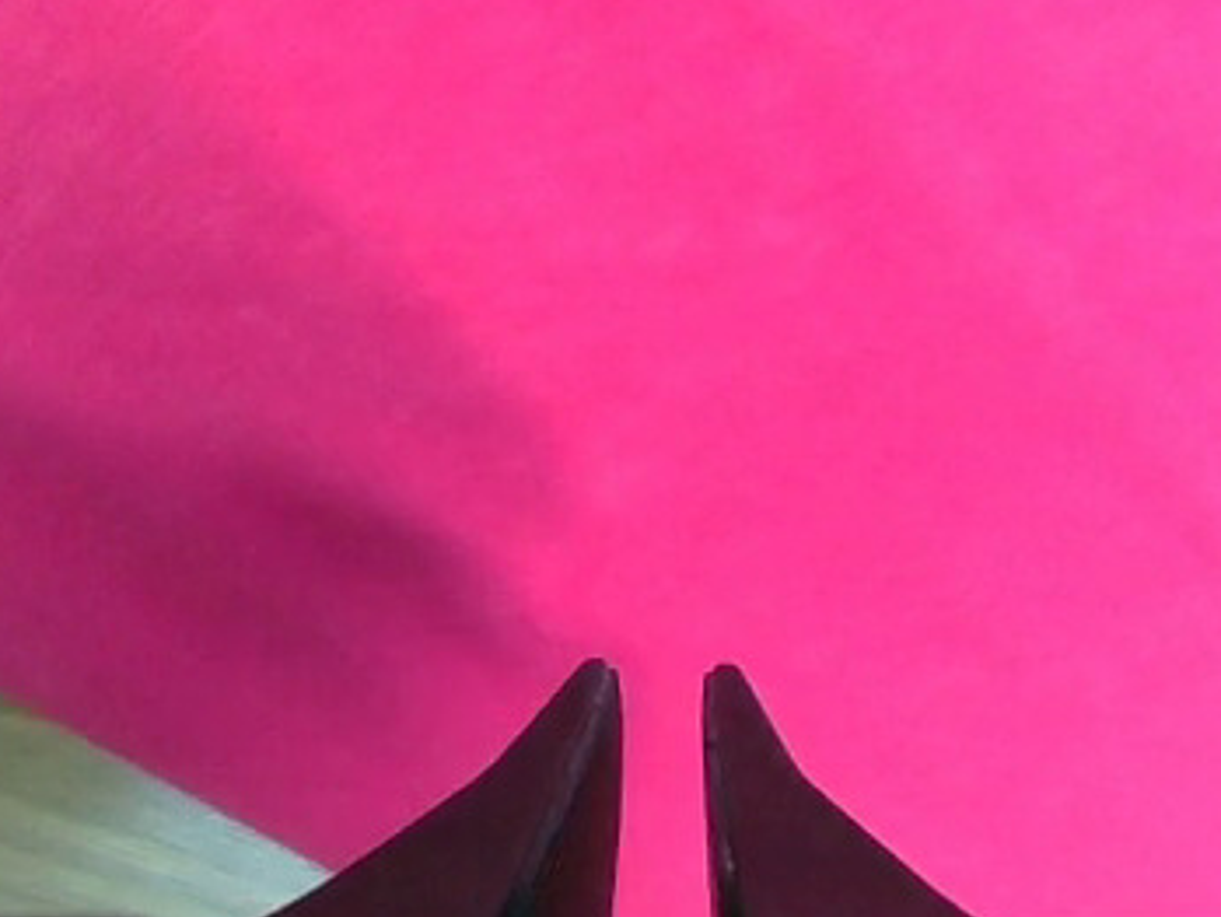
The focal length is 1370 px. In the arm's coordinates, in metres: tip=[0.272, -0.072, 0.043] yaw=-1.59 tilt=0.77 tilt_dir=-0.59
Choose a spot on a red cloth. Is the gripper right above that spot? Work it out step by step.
Red cloth: at (1079, 222)
Spot straight below the gripper: (557, 628)
Offset right in the image: about 0.083 m
Offset up in the image: about 0.049 m
Image right, in the arm's axes = (cos(yaw), sin(yaw)) = (cos(-1.59), sin(-1.59)) = (-0.019, -1.000)
Image up, in the arm's axes = (-sin(yaw), cos(yaw)) = (1.000, -0.019)
Move = offset right * image right + offset up * image up = 0.083 * (-0.019, -1.000) + 0.049 * (1.000, -0.019) = (0.047, -0.084) m
Goal = tip + move = (0.272, -0.072) + (0.047, -0.084) = (0.319, -0.156) m
Distance to move = sqrt(0.047^2 + (-0.084)^2) = 0.096 m
Lined up (within 0.02 m)? 0.096 >= 0.02, so no
